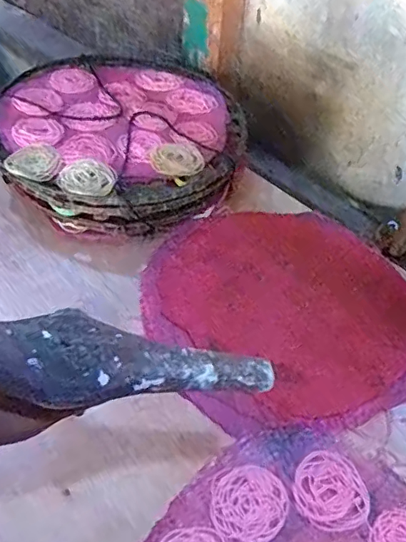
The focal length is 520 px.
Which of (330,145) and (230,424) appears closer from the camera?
(230,424)

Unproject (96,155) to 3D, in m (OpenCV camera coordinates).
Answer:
(-0.163, -0.178, 0.787)

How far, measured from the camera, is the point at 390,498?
0.562 metres

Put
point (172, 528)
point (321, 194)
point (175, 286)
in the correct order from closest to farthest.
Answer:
point (172, 528) → point (175, 286) → point (321, 194)

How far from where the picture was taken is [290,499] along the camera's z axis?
55.3 cm

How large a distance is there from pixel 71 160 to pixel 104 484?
452mm

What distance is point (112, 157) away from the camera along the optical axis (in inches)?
31.04

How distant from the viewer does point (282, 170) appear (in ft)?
3.434

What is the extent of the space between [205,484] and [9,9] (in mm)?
1841

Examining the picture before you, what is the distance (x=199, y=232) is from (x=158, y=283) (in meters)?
0.112

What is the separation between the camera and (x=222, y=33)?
3.214 feet

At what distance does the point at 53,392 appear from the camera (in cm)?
36.4

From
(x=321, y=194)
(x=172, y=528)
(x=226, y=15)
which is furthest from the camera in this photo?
(x=321, y=194)

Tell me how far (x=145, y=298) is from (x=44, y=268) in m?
0.166

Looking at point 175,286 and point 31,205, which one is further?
point 31,205

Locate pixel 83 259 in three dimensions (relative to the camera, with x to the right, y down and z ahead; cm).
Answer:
(-17.8, -1.9, 77.8)

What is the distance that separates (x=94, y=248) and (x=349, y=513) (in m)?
0.492

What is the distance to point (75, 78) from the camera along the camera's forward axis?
91.6cm

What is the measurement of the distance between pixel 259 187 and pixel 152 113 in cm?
22.1

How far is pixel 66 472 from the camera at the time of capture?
1.859 ft

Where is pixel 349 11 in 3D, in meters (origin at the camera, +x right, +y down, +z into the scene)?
(0.239, -0.423, 0.810)

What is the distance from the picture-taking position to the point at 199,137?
0.838m

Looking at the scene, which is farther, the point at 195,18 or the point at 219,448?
the point at 195,18
